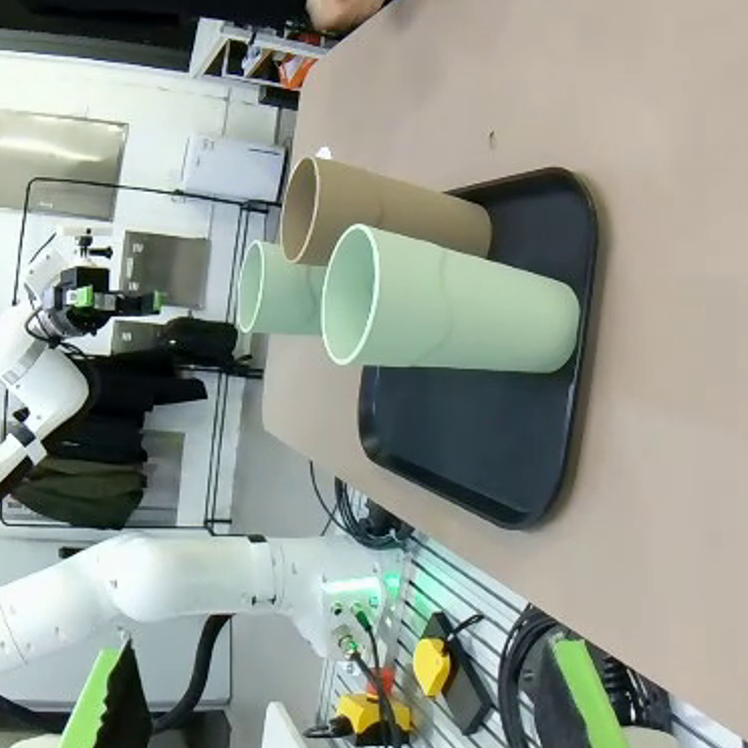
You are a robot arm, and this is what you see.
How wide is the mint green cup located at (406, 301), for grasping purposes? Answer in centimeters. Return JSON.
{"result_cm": 7.1}
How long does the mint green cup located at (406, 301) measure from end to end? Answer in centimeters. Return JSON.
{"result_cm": 17.2}
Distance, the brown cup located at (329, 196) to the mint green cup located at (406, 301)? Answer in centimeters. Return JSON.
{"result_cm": 14.6}
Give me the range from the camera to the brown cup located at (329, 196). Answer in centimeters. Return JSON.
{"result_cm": 50.8}
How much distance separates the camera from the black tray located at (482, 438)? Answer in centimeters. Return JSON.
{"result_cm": 57.9}
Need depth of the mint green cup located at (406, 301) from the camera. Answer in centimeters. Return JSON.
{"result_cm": 40.9}
